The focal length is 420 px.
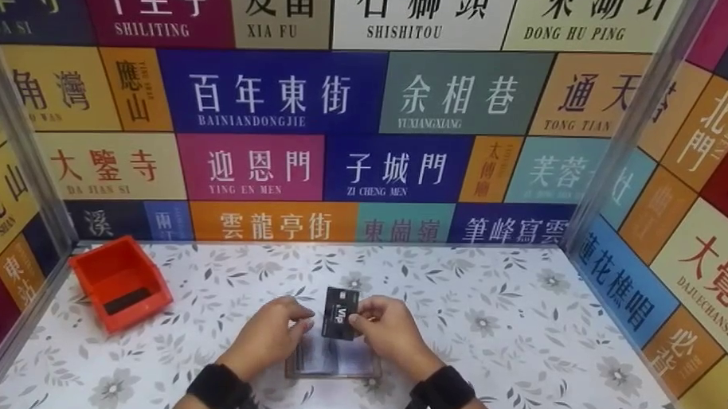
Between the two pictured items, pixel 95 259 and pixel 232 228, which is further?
pixel 232 228

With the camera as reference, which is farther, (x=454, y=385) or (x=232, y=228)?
(x=232, y=228)

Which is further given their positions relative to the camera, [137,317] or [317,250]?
[317,250]

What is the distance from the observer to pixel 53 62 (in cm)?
71.7

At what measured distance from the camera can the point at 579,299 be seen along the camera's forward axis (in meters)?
0.92

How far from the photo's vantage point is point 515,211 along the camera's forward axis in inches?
41.49

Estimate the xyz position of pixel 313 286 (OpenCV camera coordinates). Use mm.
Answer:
(-106, 171, 856)

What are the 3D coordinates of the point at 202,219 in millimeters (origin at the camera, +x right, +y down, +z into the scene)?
(-382, 36, 954)

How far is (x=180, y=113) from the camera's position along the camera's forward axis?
80.5 centimetres

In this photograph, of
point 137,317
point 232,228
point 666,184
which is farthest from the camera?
point 232,228

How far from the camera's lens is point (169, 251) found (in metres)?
0.90

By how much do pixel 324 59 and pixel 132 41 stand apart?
34.2cm

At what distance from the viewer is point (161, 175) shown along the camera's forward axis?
0.88 metres

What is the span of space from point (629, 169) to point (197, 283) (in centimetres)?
92.7

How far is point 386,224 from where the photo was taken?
3.356 ft

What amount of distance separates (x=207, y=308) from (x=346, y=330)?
0.965 ft

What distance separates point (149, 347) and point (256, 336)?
266 mm

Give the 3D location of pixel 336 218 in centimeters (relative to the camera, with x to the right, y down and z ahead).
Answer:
(-6.5, 3.3, 99.8)

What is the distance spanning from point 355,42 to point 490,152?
1.253ft

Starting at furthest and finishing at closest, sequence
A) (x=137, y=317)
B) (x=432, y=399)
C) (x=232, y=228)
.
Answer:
(x=232, y=228) > (x=137, y=317) > (x=432, y=399)

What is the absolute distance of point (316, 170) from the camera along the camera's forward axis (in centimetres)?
91.7

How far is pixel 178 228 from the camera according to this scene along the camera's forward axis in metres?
0.96

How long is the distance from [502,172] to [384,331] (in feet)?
1.69
